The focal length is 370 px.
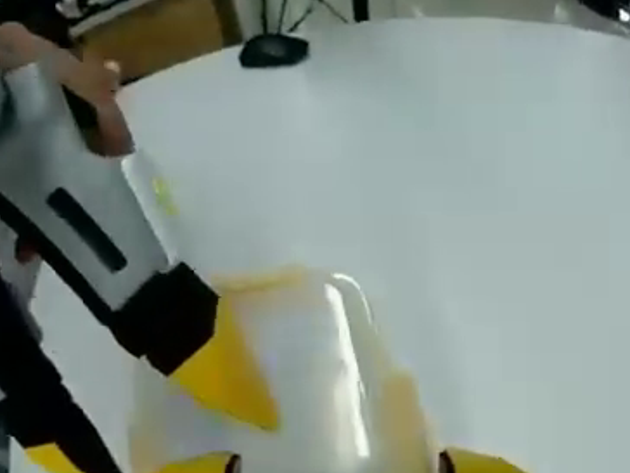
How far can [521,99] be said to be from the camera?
345 millimetres

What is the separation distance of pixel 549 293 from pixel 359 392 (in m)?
0.144

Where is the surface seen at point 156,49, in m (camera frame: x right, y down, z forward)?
(-0.814, -0.978, 1.585)

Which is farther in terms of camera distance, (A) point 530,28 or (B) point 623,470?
(A) point 530,28

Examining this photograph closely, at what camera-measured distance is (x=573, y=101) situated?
1.115 feet

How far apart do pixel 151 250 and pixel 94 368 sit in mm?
217

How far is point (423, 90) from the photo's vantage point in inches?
14.55

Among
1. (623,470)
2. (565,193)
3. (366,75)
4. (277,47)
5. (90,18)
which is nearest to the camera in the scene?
(623,470)

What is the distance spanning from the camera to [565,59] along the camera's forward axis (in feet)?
1.350

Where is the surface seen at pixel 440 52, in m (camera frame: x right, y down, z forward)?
(0.162, -0.252, 0.429)

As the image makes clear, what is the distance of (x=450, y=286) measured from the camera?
0.225 meters

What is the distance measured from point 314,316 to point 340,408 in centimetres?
6.2

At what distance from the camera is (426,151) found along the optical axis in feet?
1.007

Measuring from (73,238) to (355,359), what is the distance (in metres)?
0.171

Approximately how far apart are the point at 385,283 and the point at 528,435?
13.3cm

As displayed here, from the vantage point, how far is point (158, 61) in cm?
163.5

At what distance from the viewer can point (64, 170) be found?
0.234 feet

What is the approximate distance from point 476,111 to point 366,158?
0.453 ft

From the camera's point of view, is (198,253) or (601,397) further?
(198,253)

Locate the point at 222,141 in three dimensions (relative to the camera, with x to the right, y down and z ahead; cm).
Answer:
(-9.6, -10.0, 36.5)

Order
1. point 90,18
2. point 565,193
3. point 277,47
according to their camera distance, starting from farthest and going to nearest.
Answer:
1. point 90,18
2. point 277,47
3. point 565,193

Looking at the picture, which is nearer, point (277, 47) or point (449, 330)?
point (449, 330)

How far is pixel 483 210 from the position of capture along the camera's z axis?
258mm
